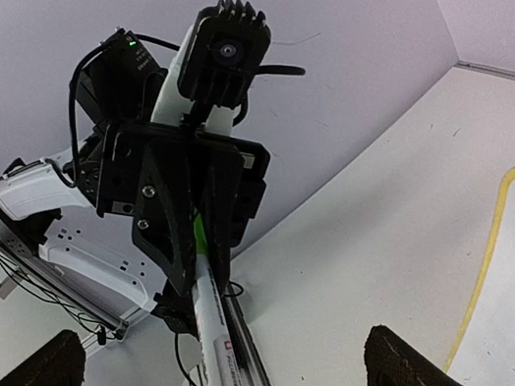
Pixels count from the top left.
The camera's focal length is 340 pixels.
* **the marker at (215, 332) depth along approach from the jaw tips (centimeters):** 1.0
